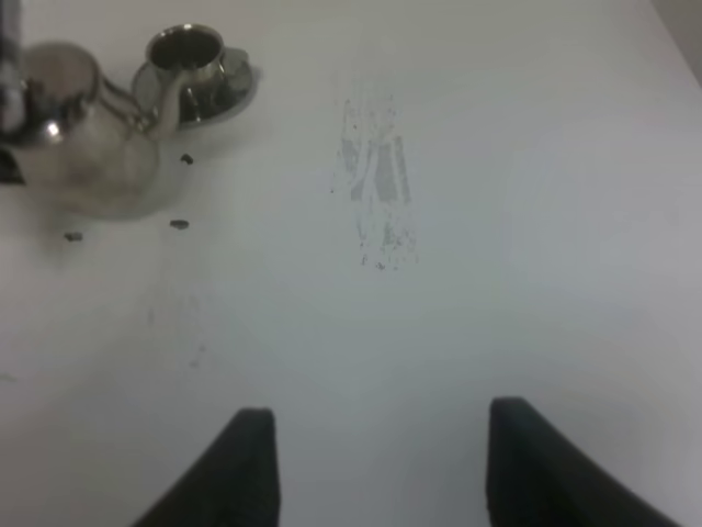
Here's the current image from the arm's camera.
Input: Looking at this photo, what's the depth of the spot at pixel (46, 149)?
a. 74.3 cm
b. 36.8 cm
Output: b
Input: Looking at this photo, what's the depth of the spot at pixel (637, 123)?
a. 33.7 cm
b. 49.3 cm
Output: b
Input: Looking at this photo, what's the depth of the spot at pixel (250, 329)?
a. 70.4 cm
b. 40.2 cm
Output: b
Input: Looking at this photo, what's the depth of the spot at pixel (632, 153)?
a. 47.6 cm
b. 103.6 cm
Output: a
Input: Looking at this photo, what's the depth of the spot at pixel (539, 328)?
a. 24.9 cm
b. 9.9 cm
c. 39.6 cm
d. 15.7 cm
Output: c
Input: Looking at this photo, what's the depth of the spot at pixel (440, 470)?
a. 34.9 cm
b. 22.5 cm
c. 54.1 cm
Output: a
